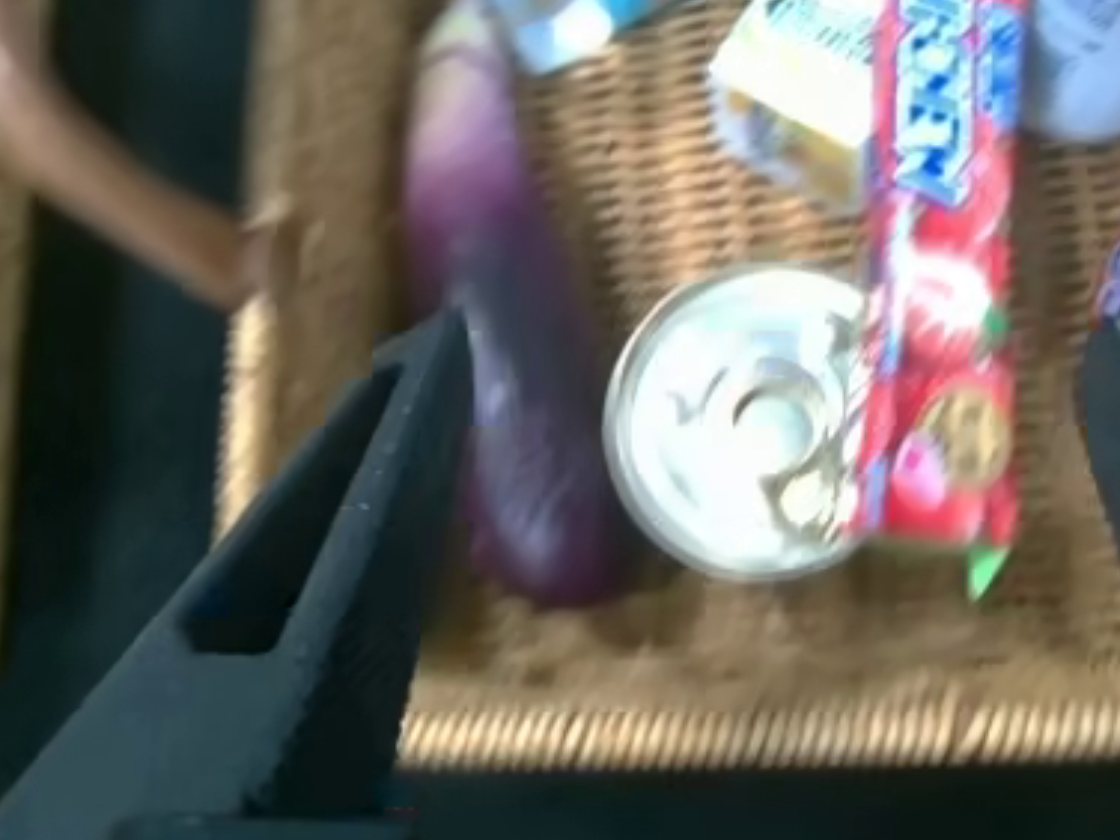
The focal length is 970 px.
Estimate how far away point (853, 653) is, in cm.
22.8
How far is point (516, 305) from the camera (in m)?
0.21
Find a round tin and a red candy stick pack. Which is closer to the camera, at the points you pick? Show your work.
Round tin: pixel (752, 421), depth ≈ 20.6 cm
Red candy stick pack: pixel (936, 242), depth ≈ 18.0 cm
Depths: 18.0 < 20.6
Closer: red candy stick pack
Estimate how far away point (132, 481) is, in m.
0.26
